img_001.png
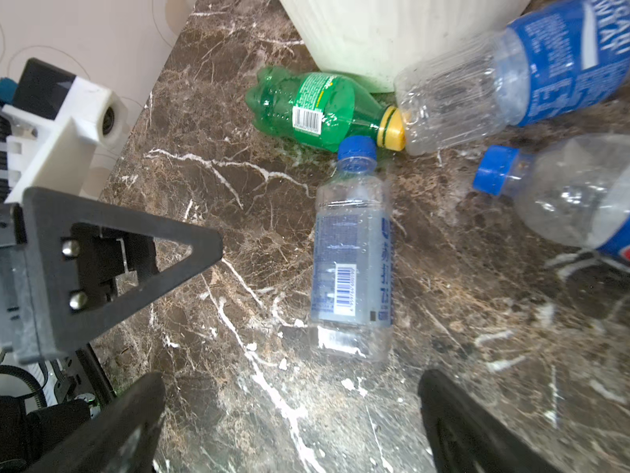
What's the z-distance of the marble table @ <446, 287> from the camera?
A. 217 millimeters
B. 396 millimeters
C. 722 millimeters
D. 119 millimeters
A. 217 millimeters
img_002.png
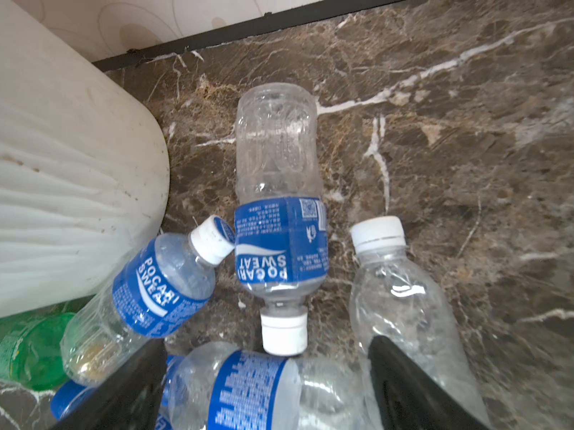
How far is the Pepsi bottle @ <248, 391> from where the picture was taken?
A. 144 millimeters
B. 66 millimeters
A. 144 millimeters
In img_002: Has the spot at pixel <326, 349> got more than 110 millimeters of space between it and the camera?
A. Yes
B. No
A. Yes
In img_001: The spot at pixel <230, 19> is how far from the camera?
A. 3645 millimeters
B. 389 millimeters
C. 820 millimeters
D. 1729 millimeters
B. 389 millimeters
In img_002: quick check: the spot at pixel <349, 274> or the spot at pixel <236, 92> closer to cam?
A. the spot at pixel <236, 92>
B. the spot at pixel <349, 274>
B. the spot at pixel <349, 274>
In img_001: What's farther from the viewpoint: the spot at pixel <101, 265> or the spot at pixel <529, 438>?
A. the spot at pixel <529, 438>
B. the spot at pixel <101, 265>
A. the spot at pixel <529, 438>
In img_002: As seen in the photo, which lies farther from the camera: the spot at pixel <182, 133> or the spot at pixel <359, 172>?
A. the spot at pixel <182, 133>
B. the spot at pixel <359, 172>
A. the spot at pixel <182, 133>
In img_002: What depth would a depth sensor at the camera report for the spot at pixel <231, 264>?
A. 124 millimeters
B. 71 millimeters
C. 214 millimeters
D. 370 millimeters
C. 214 millimeters
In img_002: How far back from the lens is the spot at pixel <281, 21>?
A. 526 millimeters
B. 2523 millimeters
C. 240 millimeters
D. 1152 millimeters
C. 240 millimeters
